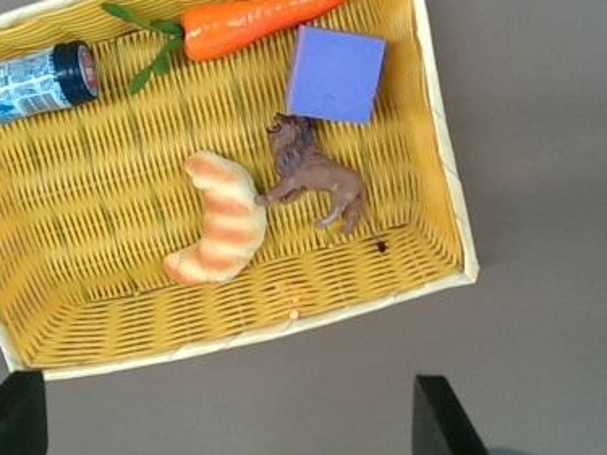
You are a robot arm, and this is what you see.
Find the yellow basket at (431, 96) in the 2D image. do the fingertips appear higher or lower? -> In the 2D image, the fingertips appear lower than the yellow basket at (431, 96).
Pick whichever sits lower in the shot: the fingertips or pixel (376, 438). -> In the shot, pixel (376, 438) appears lower than the fingertips.
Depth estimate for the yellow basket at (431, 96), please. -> I'd estimate 445 mm.
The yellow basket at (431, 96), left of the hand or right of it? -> Pretty sure it's right.
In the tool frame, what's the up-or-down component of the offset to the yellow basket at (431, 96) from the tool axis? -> 73 mm up in the tool frame.
